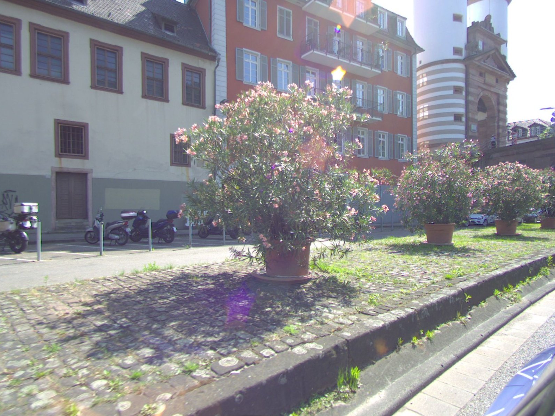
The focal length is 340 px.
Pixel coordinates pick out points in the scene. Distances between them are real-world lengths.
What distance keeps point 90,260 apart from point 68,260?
2.11 feet

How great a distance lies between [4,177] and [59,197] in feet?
7.29

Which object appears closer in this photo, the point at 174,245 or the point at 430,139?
the point at 174,245

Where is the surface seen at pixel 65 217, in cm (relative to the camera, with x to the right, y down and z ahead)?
(-985, 43, 1526)

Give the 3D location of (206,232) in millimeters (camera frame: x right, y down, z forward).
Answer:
(-991, 321, 4698)

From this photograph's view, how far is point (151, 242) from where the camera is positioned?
11053mm

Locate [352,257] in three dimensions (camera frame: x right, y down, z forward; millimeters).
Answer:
(1540, 996, 7312)

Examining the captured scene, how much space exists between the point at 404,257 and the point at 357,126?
369 centimetres

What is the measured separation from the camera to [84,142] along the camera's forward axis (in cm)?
1573

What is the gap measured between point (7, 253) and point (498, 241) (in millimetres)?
15535

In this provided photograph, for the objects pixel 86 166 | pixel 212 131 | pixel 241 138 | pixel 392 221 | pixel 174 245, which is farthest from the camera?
pixel 392 221

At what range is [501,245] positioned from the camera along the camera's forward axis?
9.86 metres

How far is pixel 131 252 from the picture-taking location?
1103 cm

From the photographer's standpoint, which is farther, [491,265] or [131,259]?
[131,259]

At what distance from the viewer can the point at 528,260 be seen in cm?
716

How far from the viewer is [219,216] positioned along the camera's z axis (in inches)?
163

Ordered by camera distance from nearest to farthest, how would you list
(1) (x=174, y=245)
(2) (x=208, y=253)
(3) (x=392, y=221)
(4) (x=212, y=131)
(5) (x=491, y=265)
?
(4) (x=212, y=131), (5) (x=491, y=265), (2) (x=208, y=253), (1) (x=174, y=245), (3) (x=392, y=221)

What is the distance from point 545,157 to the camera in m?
30.2

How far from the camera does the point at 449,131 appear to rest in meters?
33.8

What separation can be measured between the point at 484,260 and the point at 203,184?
228 inches

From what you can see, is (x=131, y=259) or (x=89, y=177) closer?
(x=131, y=259)

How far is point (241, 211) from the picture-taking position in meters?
3.88

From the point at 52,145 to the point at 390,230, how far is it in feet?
68.0
